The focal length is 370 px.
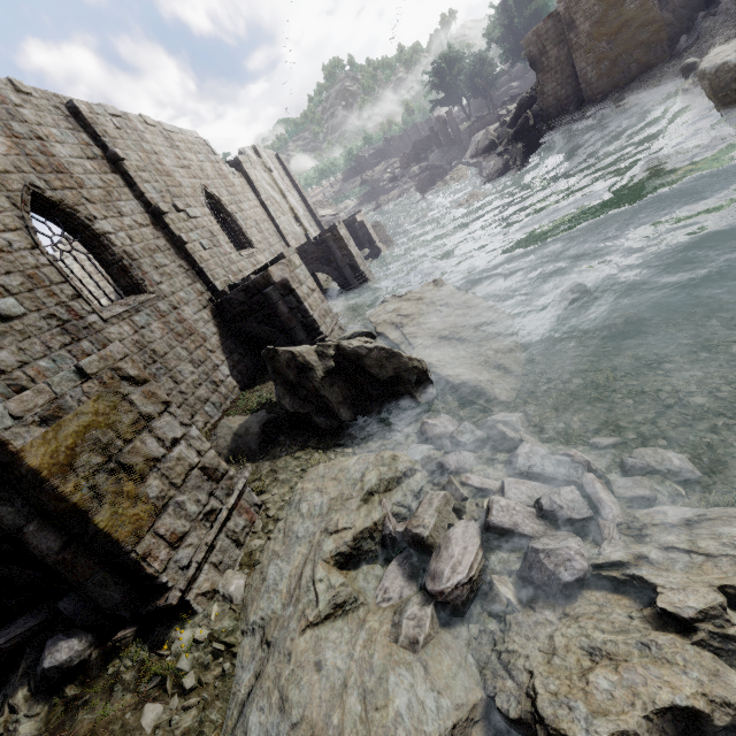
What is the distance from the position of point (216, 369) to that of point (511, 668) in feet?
34.0

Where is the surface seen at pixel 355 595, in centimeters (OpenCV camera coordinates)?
(-15, 290, 470)

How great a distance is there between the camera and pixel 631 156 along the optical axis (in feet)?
62.1

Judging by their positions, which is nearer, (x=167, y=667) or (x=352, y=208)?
(x=167, y=667)

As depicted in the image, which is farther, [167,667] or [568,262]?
[568,262]

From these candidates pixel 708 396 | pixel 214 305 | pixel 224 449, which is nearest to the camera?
pixel 708 396

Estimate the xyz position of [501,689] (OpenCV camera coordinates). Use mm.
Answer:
(1234, 2960, 3389)

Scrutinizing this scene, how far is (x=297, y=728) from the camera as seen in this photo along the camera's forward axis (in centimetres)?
344

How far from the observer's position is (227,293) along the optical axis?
12.5 metres

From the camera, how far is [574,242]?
14.3 m

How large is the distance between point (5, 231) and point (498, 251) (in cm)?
1695

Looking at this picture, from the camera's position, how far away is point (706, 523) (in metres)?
3.99

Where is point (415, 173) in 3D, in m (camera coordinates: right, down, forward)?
(8.13, -33.22, 62.72)

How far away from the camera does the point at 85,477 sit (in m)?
4.43

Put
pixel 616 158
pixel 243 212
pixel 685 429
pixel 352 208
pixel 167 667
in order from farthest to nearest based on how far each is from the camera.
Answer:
pixel 352 208 > pixel 616 158 > pixel 243 212 > pixel 685 429 > pixel 167 667

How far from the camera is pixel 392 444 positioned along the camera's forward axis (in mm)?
7547

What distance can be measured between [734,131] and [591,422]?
45.9 feet

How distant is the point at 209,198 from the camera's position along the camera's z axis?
1638 cm

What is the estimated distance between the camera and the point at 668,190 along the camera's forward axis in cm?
1322

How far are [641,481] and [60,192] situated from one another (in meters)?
13.3

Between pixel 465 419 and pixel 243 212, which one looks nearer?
pixel 465 419

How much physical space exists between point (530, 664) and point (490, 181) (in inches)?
1401

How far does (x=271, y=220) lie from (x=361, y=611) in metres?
20.9
